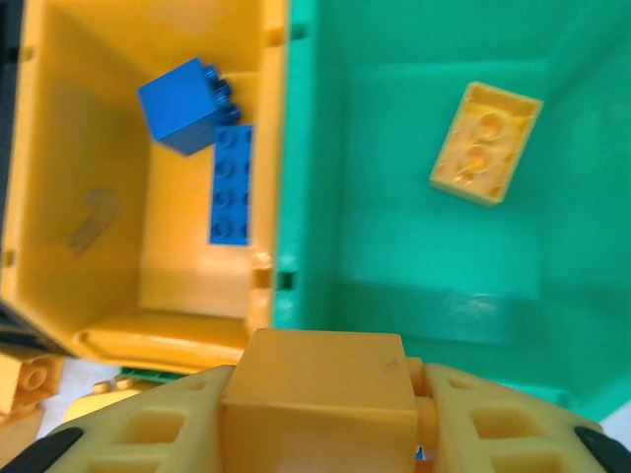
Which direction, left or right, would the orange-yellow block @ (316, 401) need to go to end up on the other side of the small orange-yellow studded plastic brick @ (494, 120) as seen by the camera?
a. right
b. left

a

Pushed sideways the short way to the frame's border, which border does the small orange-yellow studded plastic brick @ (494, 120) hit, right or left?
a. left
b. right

b

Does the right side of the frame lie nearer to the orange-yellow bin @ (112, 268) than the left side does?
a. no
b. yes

a

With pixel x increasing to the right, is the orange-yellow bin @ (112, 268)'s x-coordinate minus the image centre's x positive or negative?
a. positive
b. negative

b

